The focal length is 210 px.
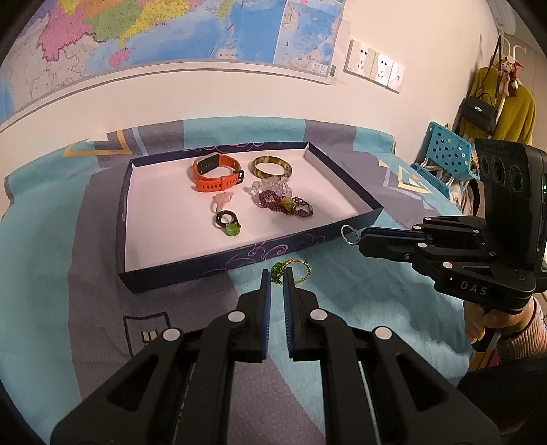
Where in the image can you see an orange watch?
[214, 173]

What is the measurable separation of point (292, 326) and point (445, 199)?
551 millimetres

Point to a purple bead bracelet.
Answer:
[285, 205]

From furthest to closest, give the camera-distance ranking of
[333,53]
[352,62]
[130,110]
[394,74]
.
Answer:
[394,74]
[352,62]
[333,53]
[130,110]

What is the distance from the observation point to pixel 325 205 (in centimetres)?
28.0

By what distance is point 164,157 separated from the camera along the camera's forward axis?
257 mm

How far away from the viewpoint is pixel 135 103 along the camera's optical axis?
25.4 cm

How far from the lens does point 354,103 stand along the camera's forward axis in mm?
455

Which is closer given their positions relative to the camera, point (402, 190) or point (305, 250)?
point (305, 250)

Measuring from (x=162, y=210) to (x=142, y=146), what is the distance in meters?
0.175

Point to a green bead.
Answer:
[293, 269]

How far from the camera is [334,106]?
0.440 meters

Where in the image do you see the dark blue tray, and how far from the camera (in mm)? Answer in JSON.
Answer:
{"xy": [191, 270], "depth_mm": 157}

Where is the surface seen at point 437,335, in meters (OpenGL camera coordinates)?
(0.182, -0.128, -0.156)

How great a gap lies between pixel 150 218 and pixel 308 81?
15.55 inches

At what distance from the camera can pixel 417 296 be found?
0.194 meters

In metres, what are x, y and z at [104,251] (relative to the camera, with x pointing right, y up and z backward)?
(-0.174, -0.031, -0.160)

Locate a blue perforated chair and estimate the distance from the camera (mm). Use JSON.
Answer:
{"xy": [444, 154], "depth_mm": 643}

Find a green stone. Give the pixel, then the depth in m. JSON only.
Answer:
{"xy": [228, 223], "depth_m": 0.224}

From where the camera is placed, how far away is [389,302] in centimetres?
18.5

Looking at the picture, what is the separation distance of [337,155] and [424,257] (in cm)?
32.7

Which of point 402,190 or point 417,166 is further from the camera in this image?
point 417,166

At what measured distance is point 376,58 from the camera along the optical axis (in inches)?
14.43
